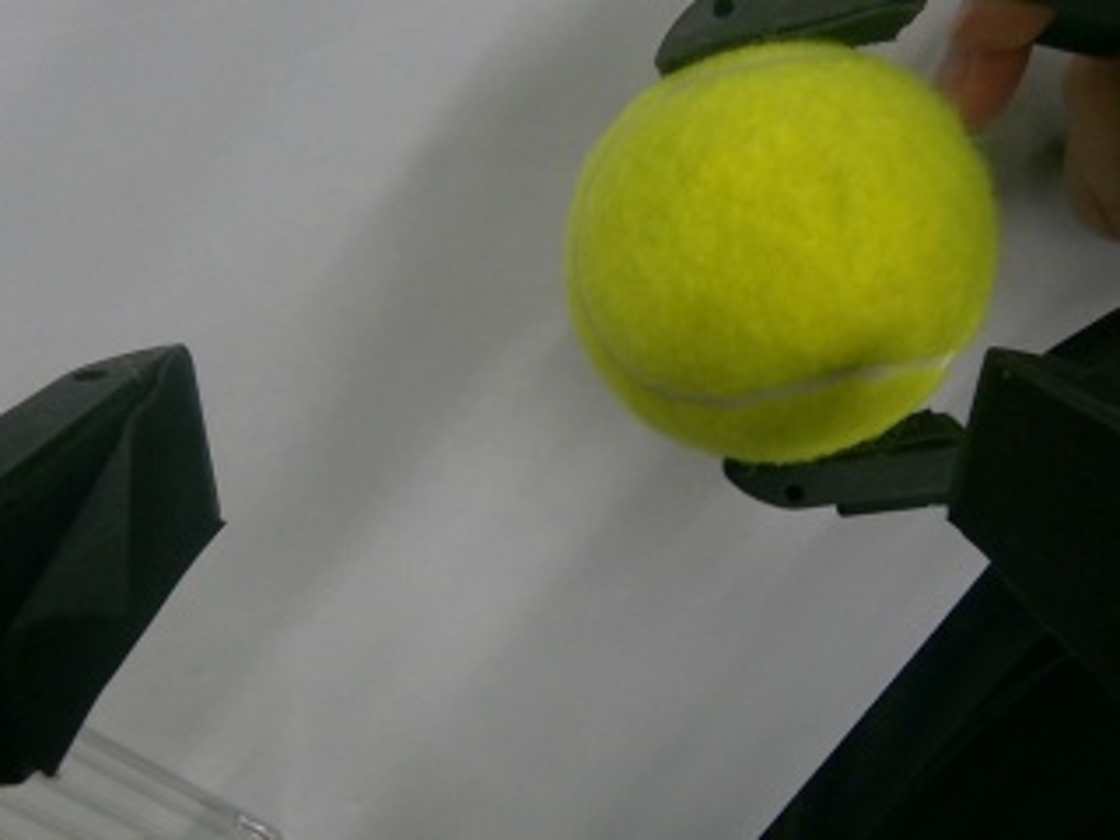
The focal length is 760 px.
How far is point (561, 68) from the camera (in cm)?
17.8
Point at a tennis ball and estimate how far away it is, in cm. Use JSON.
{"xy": [782, 232], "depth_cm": 9.4}
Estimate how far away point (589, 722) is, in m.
0.216
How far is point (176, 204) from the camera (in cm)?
17.1
